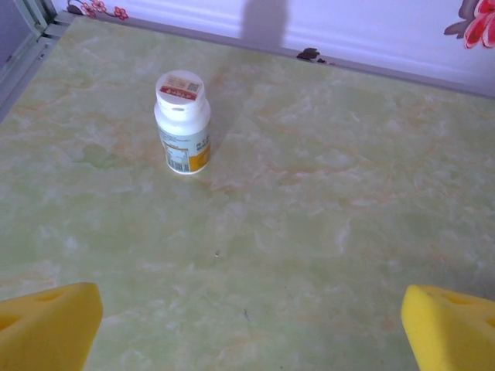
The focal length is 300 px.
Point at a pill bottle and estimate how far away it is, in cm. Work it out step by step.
Position in the image: (182, 112)
Opposite edges: (157, 122), (208, 122)
Size in pixels = 208 - 157 = 51 px
Real size ≈ 4.4 cm
Distance from the camera = focal length × real size / size in pixels = 300 × 4.4 / 51 = 25.9 cm
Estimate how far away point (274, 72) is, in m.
0.418
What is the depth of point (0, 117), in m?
0.352
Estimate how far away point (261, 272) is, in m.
0.293
